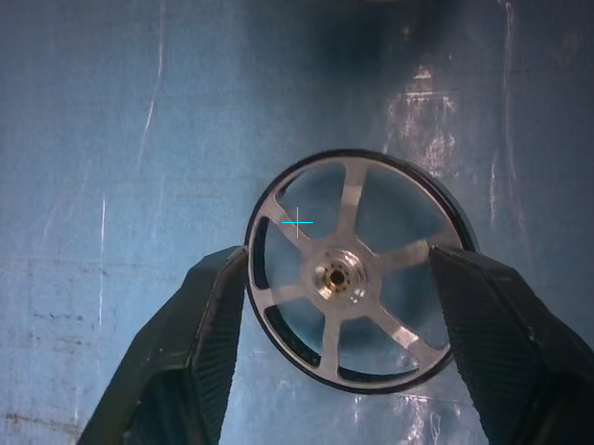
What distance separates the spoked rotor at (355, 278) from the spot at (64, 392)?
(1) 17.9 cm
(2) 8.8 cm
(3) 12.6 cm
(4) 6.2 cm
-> (1) 17.9 cm
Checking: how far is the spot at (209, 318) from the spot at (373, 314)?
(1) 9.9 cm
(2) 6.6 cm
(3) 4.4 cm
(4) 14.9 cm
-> (2) 6.6 cm
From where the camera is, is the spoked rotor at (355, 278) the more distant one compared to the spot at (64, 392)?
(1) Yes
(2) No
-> (2) No
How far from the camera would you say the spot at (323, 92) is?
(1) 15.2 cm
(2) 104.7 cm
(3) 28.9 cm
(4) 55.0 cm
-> (1) 15.2 cm
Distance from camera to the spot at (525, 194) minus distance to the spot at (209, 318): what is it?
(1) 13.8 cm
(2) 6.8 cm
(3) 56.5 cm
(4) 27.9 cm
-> (2) 6.8 cm
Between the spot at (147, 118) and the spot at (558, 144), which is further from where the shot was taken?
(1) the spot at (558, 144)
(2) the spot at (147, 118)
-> (2) the spot at (147, 118)
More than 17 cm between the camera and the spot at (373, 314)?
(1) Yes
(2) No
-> (2) No
